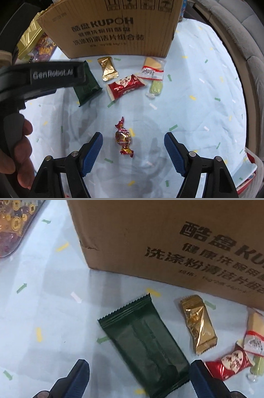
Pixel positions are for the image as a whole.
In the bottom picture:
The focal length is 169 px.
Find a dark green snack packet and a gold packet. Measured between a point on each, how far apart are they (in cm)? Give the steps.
Dark green snack packet: at (146, 348), depth ~ 14.7 cm
Gold packet: at (199, 328), depth ~ 15.6 cm
Gap in the image plane ~ 5.5 cm
Depth gap = 15.6 - 14.7 = 0.9 cm
Straight-line distance = sqrt(gap in the image plane**2 + depth gap**2) = sqrt(5.5**2 + 0.9**2) = 5.6 cm
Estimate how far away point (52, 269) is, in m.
0.159
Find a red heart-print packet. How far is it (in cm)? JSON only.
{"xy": [229, 365], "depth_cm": 14.3}
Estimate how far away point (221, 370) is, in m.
0.143
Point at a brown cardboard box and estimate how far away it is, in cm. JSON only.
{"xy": [196, 214], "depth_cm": 6.8}
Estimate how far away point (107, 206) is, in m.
0.073
